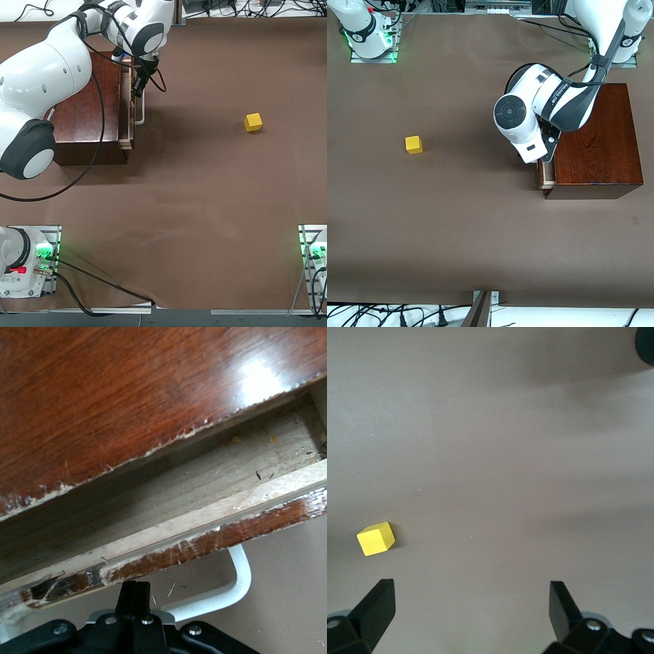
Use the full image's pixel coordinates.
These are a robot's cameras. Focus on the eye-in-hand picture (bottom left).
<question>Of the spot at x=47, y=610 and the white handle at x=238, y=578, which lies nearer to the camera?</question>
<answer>The white handle at x=238, y=578.</answer>
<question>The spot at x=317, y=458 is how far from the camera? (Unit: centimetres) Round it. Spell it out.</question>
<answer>Fifteen centimetres.</answer>
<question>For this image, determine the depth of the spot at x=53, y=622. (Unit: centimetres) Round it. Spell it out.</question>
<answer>Eleven centimetres.</answer>
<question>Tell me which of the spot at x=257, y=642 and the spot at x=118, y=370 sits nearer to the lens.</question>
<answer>The spot at x=118, y=370.</answer>
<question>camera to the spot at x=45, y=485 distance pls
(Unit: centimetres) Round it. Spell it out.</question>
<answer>Twelve centimetres.</answer>
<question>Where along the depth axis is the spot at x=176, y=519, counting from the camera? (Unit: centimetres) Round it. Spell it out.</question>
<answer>Thirteen centimetres.</answer>
